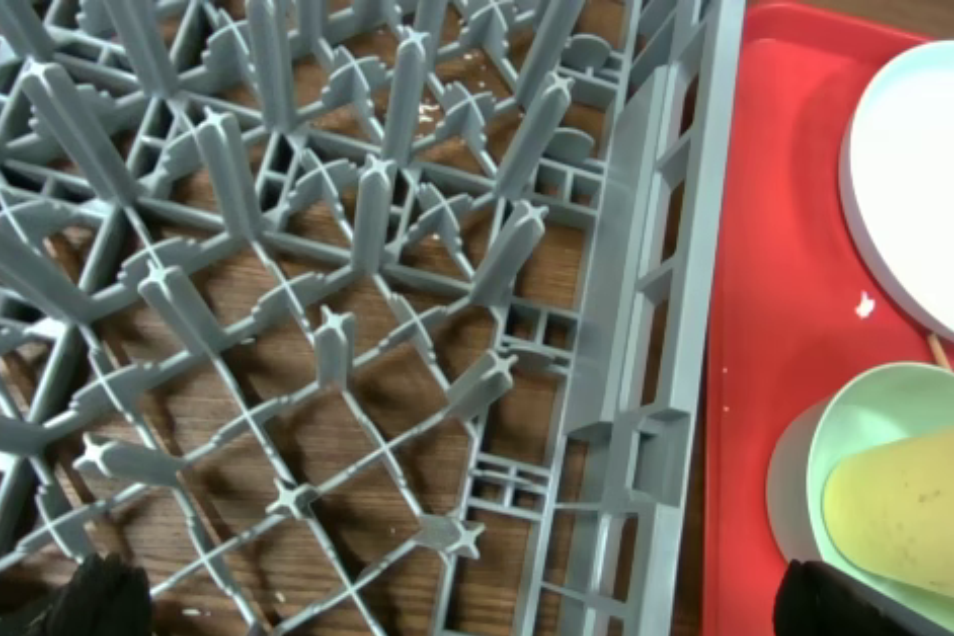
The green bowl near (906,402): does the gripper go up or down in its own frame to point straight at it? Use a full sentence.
In the end effector's frame, the vertical direction toward the green bowl near (906,402) is down.
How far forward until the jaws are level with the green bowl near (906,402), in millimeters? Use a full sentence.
Along the gripper's pointing direction, the green bowl near (906,402) lies ahead of the fingertips by 192 mm.
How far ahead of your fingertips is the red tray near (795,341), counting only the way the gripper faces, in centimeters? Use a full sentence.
The remaining forward travel before the fingers are even with the red tray near (795,341) is 23.1 cm.
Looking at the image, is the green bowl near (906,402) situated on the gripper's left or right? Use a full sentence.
To center on the green bowl near (906,402), the arm must translate right.
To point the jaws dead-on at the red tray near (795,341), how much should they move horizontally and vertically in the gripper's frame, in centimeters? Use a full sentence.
The alignment correction needed for the red tray near (795,341) in the gripper's frame is 16.4 cm right and 6.1 cm down.
